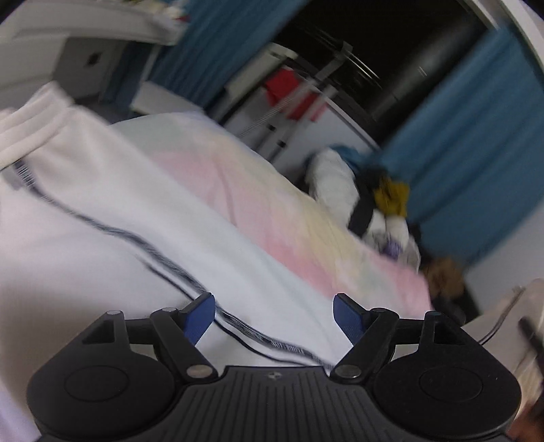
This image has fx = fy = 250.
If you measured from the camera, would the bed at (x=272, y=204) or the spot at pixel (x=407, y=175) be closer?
the bed at (x=272, y=204)
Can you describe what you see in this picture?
A tilted, slightly blurry view of a room shows a large surface covered in pale, rumpled fabric, with a blue area and a jumble of items in the background and black gripper fingers at the bottom.
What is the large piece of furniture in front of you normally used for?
sleeping or resting
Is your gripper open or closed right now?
Your question is about my gripper, and it is open.
